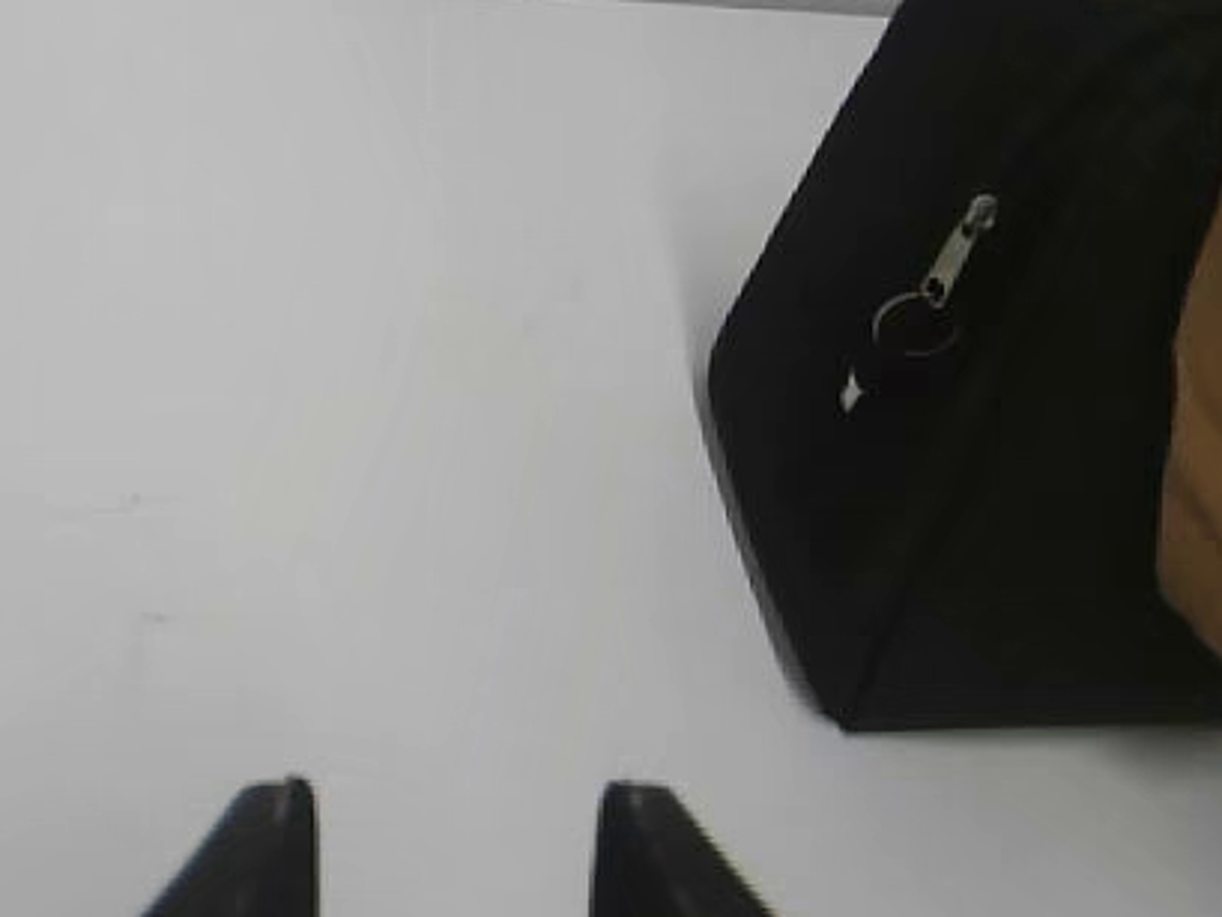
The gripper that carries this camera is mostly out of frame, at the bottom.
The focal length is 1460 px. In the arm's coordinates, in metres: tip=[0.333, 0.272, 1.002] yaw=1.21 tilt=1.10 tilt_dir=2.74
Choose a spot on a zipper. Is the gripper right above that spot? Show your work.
Zipper: at (945, 282)
Going straight down, the gripper lands: below the picture
Gap right in the picture ≈ 0.131 m
Gap up in the picture ≈ 0.226 m
Picture right, in the arm's axes = (cos(yaw), sin(yaw)) = (cos(1.21), sin(1.21)) = (0.353, 0.936)
Picture up, in the arm's axes = (-sin(yaw), cos(yaw)) = (-0.936, 0.353)
Move = gap right × picture right + gap up × picture up = 0.131 × (0.353, 0.936) + 0.226 × (-0.936, 0.353) = (-0.165, 0.202) m
Goal = tip + move = (0.333, 0.272) + (-0.165, 0.202) = (0.168, 0.474) m
Length of the move = √((-0.165)² + 0.202²) = 0.261 m
Lined up (within 0.02 m)? 0.261 ≥ 0.02, so no
